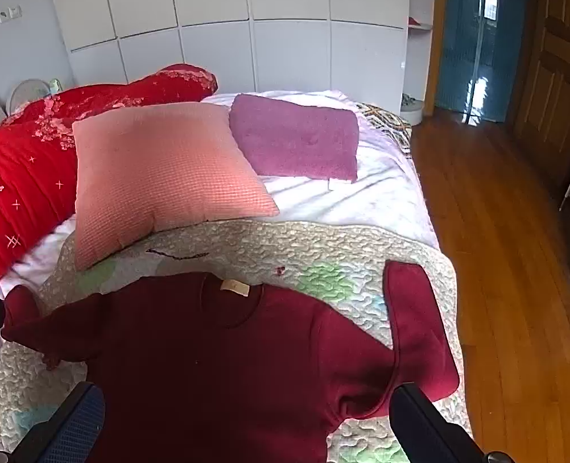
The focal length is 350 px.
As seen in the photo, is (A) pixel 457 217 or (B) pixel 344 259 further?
(A) pixel 457 217

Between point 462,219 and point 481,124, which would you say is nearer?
point 462,219

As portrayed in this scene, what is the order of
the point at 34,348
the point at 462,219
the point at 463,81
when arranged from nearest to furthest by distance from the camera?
1. the point at 34,348
2. the point at 462,219
3. the point at 463,81

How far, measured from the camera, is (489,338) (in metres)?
1.062

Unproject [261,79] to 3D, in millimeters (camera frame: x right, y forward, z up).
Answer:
(-115, 1976, 920)

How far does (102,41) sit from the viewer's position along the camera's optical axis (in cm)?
181.2

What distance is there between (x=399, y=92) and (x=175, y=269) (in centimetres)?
188.0

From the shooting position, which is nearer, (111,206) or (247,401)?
(247,401)

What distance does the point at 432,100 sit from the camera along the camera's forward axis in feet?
8.121

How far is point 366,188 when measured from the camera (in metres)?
0.786

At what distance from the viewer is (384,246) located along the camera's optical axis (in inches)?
25.19

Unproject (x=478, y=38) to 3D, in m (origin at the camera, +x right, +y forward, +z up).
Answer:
(1.617, 2.244, 1.633)

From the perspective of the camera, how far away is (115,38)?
180.2 centimetres

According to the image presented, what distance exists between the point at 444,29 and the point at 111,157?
2.723 metres

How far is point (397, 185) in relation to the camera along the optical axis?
2.654ft

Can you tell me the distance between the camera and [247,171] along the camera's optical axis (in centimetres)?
68.0

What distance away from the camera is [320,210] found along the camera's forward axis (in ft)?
2.378

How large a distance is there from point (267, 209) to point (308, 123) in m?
0.399

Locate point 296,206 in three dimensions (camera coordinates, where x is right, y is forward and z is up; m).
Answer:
(0.024, 0.738, 0.053)

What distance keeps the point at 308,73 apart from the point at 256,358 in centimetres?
185.0

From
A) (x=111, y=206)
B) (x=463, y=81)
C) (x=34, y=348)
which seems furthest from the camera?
(x=463, y=81)

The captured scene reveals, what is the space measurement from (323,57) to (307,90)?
0.787 ft

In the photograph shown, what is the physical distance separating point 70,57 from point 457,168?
259.1 centimetres
